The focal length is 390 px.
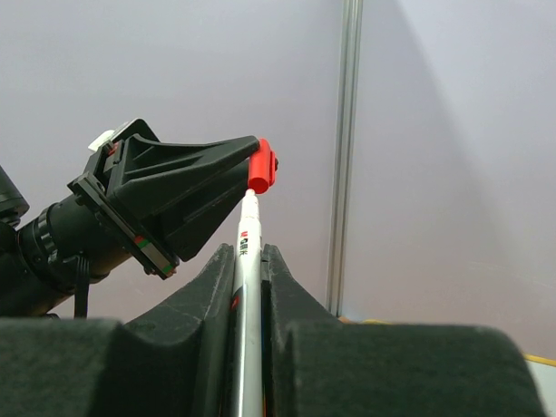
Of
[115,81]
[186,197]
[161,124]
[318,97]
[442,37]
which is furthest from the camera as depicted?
[318,97]

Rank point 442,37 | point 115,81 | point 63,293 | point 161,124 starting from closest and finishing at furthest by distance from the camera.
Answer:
point 63,293, point 115,81, point 161,124, point 442,37

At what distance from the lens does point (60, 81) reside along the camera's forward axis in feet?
1.863

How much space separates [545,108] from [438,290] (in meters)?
0.381

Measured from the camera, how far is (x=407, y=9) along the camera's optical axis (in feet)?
2.524

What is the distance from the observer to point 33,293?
23.9 centimetres

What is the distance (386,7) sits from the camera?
31.67 inches

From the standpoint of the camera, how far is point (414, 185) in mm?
809

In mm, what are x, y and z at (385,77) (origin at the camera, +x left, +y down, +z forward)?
(-228, -277, 825)

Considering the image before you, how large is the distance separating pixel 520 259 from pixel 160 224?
661 millimetres

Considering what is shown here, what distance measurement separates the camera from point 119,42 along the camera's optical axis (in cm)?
60.5

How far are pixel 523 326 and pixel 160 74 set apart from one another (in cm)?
75.7

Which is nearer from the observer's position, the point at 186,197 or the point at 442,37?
the point at 186,197

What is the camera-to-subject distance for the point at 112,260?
243 mm

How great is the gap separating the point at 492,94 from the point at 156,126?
0.576m

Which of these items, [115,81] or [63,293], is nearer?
[63,293]

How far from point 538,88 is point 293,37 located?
44.5 centimetres

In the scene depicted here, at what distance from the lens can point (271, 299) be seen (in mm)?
92

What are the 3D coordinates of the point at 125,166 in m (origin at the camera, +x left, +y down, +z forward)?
(0.092, -0.025, 0.232)

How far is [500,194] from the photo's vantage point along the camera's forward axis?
0.685 m

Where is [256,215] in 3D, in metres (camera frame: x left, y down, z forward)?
(0.009, 0.003, 0.163)

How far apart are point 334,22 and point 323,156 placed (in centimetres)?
29.2

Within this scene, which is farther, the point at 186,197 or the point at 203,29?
the point at 203,29
